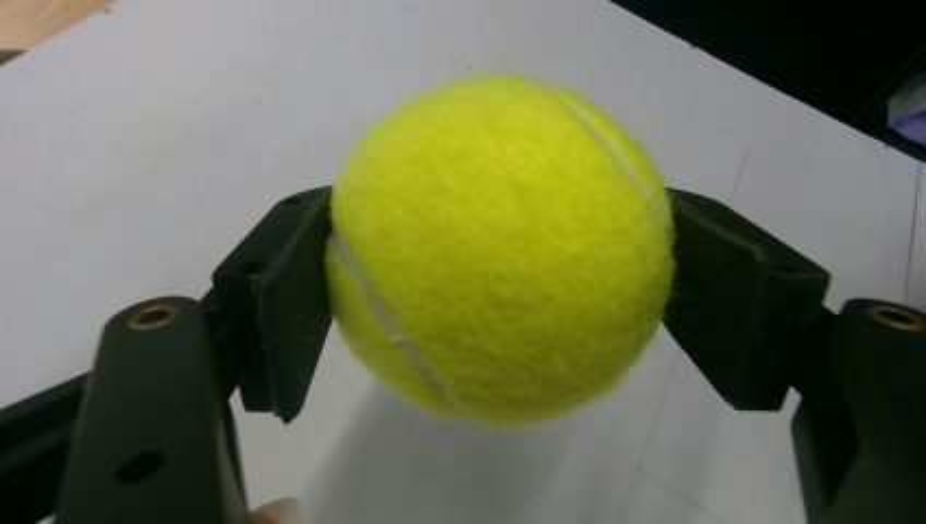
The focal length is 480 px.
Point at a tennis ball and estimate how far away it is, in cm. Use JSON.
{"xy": [499, 252], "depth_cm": 8.2}
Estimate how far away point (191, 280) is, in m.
0.170
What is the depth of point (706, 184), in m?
0.242
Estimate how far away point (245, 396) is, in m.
0.082
